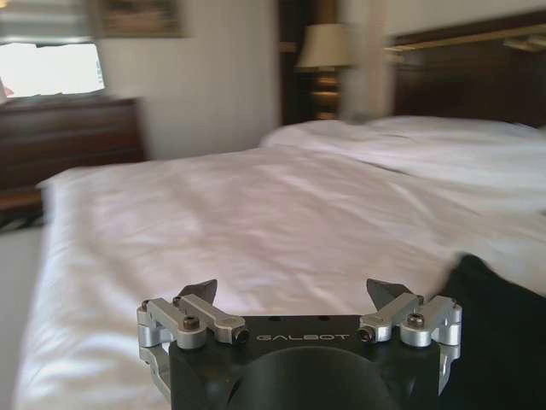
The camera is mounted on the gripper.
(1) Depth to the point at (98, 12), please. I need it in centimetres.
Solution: about 277.3 centimetres
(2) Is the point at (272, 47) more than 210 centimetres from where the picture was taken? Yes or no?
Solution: yes
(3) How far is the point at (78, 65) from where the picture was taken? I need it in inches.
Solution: about 110.2 inches
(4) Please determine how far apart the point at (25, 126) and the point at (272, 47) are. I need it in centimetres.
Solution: about 243.7 centimetres
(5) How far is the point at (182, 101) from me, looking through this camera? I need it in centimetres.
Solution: about 332.4 centimetres
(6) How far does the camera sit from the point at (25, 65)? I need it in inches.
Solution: about 105.3 inches
